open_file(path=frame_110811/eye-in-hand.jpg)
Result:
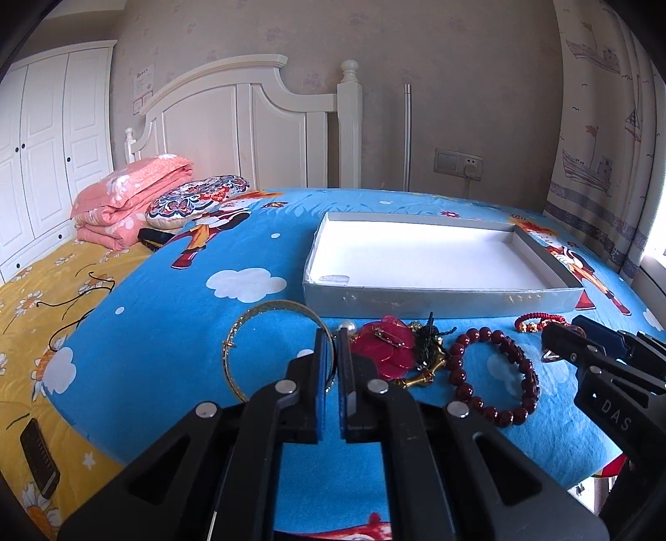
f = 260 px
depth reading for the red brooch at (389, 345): 155 millimetres.
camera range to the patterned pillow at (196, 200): 651 millimetres.
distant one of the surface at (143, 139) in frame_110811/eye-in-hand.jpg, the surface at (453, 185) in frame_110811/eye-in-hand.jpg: The surface at (143, 139) in frame_110811/eye-in-hand.jpg.
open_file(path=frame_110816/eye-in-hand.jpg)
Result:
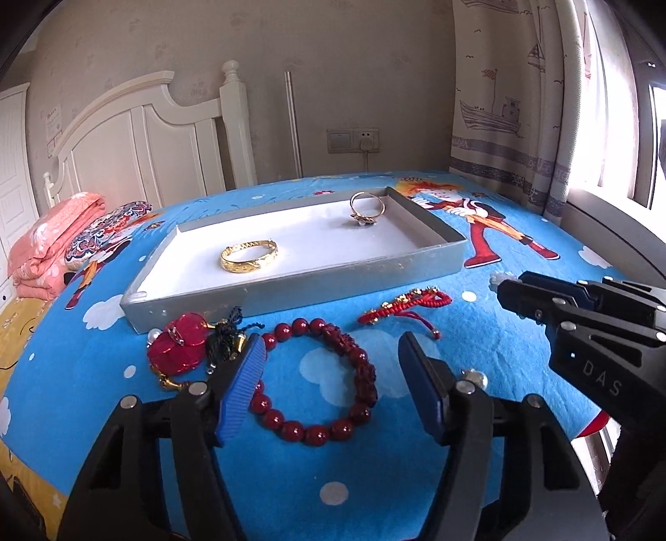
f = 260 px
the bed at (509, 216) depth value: 325 millimetres.
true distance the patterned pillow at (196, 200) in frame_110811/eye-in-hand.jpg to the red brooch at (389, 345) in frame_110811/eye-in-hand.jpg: 706 millimetres.
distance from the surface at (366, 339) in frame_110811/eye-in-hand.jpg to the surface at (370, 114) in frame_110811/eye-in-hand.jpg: 877 millimetres.
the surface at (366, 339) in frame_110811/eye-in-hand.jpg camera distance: 160 millimetres.
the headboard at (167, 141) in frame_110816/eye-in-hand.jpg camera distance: 736 millimetres.
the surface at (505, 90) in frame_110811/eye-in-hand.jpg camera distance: 560 millimetres.
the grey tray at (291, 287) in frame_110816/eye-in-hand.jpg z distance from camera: 177 millimetres.
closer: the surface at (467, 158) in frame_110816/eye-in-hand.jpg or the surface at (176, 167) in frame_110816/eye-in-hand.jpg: The surface at (467, 158) in frame_110816/eye-in-hand.jpg.
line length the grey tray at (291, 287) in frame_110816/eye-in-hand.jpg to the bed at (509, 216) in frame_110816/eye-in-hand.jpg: 354 millimetres.
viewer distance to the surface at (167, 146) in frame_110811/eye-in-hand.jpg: 1067 millimetres.
